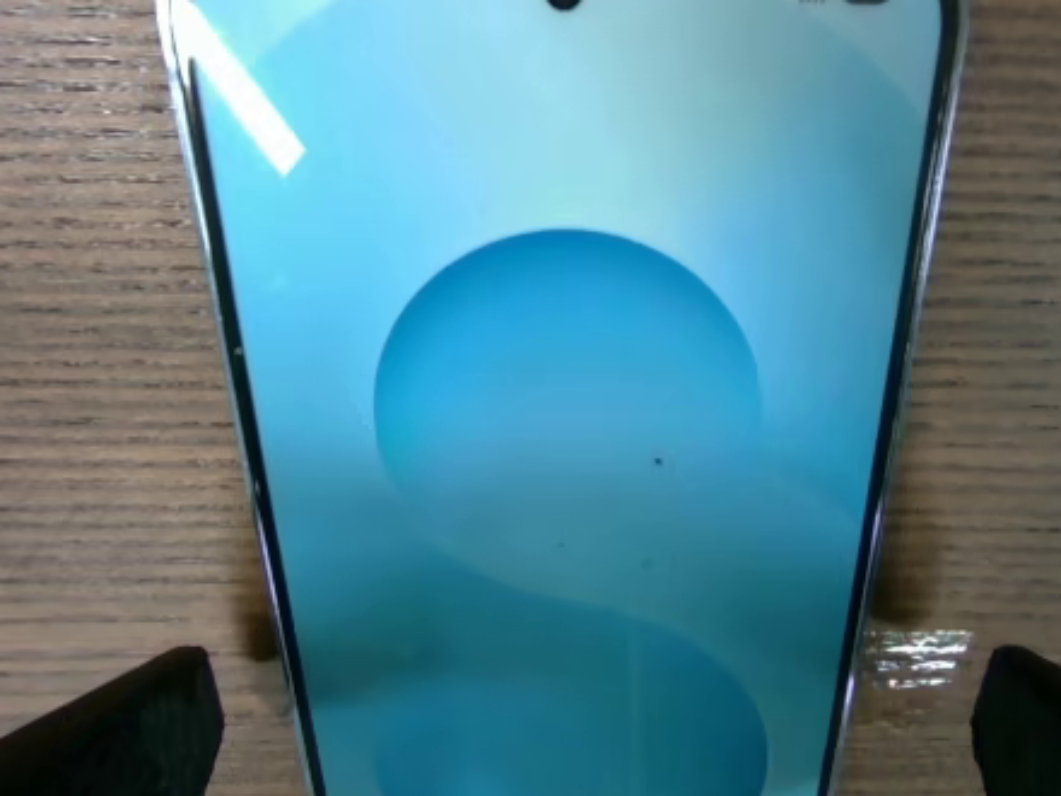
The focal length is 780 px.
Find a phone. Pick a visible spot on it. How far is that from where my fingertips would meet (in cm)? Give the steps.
Where the fingertips would meet: at (596, 688), depth ≈ 9.5 cm
Phone: at (567, 184), depth ≈ 7.5 cm
Ahead = object depth − fingertip depth = 7.5 − 9.5 = -2.0 cm
Right of the fingertips ≈ -0.3 cm
Down from the fingertips ≈ -5.6 cm
Total distance = √(ahead² + right² + down²) = √((-2.0)² + (-0.3)² + (-5.6)²) = 6.0 cm
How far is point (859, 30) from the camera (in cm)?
7.1
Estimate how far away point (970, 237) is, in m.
0.089
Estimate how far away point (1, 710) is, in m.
0.109
